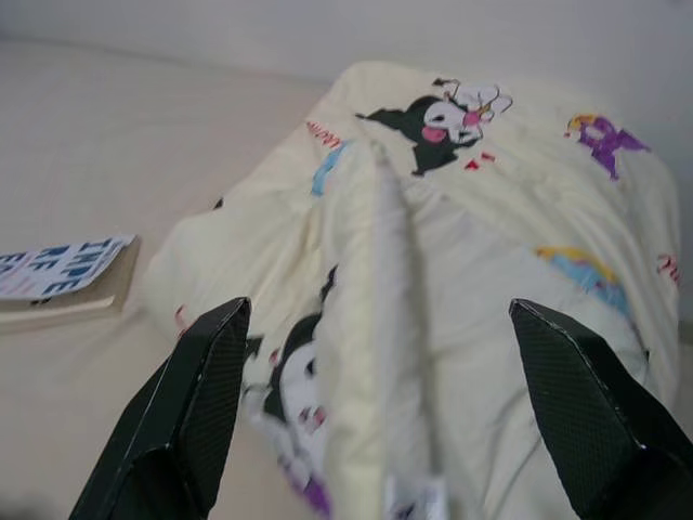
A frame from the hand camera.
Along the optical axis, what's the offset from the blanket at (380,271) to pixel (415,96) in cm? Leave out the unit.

42.0

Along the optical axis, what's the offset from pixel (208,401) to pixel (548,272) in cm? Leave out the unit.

34.7

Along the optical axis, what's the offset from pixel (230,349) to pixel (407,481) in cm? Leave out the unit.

15.1

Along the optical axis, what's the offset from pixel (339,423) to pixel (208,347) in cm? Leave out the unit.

-18.8

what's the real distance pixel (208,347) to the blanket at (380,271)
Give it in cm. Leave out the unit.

25.3

